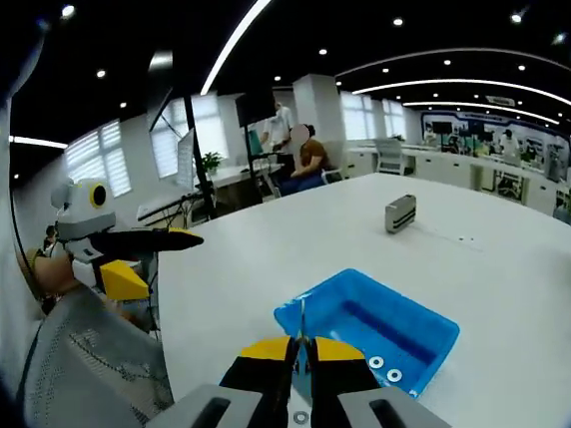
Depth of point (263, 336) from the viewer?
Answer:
That's 237 mm.
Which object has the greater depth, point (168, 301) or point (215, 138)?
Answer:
Point (215, 138) sits farther back.
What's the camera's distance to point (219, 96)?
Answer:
The camera is 3791 mm from point (219, 96).
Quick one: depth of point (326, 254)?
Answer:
I'd estimate 404 mm.
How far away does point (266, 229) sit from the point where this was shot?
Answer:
577 mm.
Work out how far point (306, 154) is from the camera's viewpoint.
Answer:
2138 mm or so.
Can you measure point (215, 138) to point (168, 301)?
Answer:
Somewhere around 4194 mm.
